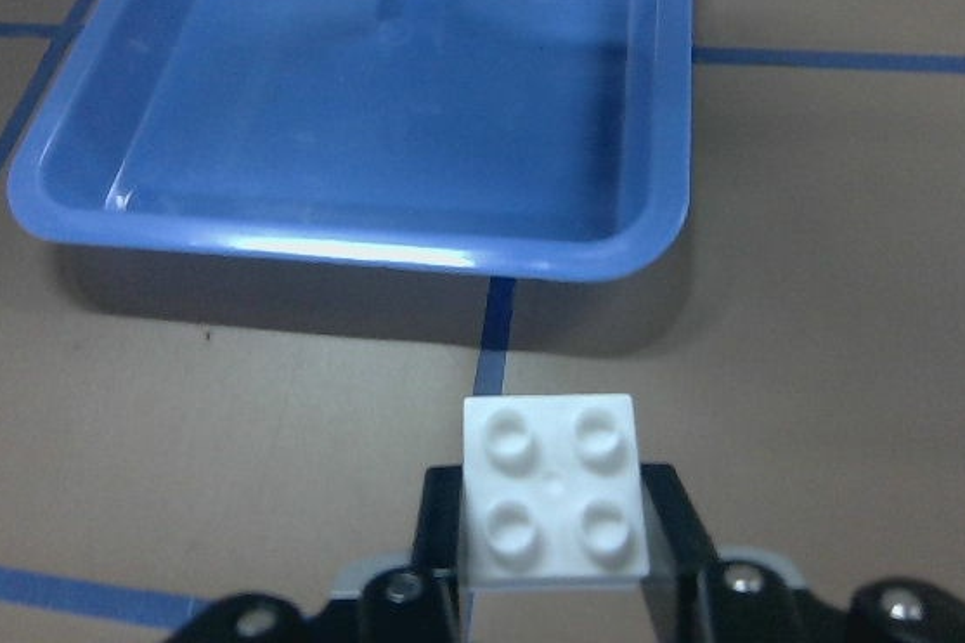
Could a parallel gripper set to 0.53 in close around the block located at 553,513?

no

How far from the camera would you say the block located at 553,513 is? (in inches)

6

